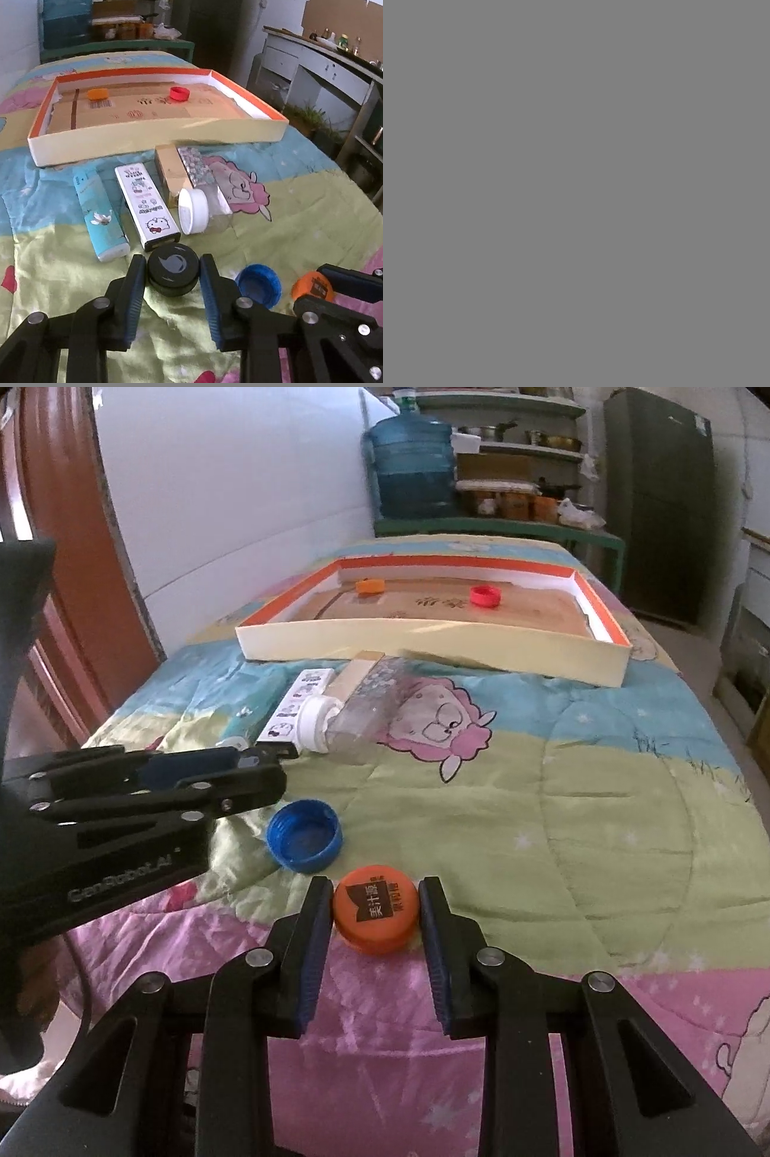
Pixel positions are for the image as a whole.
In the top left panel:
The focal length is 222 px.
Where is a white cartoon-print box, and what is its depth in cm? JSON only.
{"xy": [146, 206], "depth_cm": 15.2}
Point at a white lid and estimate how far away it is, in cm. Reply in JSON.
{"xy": [194, 211], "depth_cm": 13.7}
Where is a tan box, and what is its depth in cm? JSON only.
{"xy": [171, 171], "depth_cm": 17.1}
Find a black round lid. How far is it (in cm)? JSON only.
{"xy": [173, 269], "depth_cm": 11.6}
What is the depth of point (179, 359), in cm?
9.5
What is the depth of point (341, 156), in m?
0.987
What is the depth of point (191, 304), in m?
0.118
